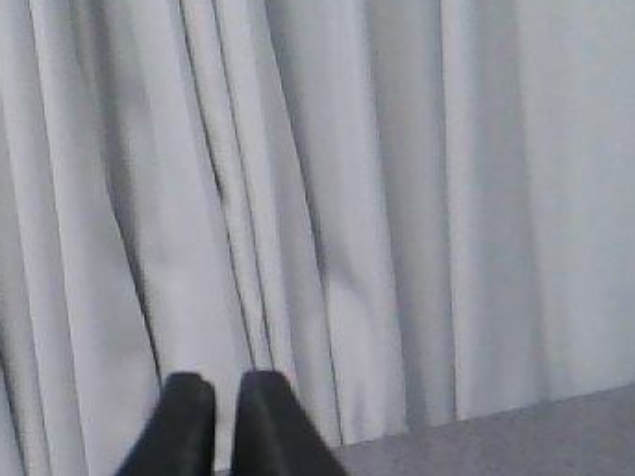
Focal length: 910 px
> What's the depth of pixel <439, 436> in this frame, in cm?
81.6 cm
> hey which is further back, pixel <104, 382> or pixel <534, 184>
pixel <534, 184>
> depth from camera for pixel <197, 78>
Give it in cm.
70.0 cm
> what depth is pixel <632, 23> at
Give it in cm.
83.1 cm
> How far off is pixel <6, 423> from whoever took this picture, in cm?
71.5 cm
> Tell me the distance from the viewpoint to pixel <311, 165>. Give it in cm.
77.6 cm
